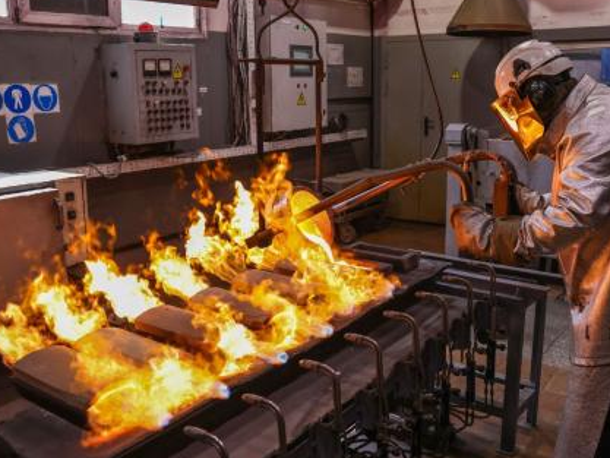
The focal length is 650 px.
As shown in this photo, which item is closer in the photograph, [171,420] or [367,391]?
[171,420]

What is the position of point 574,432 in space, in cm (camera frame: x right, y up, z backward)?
(90, -68, -215)

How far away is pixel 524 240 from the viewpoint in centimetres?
212

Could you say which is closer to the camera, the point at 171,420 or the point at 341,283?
the point at 171,420

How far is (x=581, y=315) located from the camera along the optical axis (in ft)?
7.09

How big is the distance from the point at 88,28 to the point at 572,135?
11.3 ft

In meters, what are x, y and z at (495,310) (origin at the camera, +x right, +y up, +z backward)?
(0.79, -0.34, -2.68)

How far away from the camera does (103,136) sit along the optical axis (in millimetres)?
4568

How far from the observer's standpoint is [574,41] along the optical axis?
615 centimetres

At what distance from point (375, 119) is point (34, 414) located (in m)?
6.26

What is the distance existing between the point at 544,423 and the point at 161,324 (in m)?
2.21

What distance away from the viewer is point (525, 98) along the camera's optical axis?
219 centimetres

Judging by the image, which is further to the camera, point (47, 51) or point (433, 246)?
point (433, 246)

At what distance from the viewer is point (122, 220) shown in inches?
188

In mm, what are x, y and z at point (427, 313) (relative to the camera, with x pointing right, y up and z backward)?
(509, -351, -2662)

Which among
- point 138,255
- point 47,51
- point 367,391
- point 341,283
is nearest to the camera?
point 367,391

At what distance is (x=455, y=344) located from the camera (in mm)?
2608

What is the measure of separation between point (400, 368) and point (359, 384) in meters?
0.20

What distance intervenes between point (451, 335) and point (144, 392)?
1.31 m

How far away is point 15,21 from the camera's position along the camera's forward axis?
3.95m

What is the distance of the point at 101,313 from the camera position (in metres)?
2.43

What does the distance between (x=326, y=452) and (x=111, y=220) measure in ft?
10.9

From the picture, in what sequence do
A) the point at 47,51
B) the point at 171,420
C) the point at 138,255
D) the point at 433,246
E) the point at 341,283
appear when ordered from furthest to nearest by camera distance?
the point at 433,246 → the point at 138,255 → the point at 47,51 → the point at 341,283 → the point at 171,420
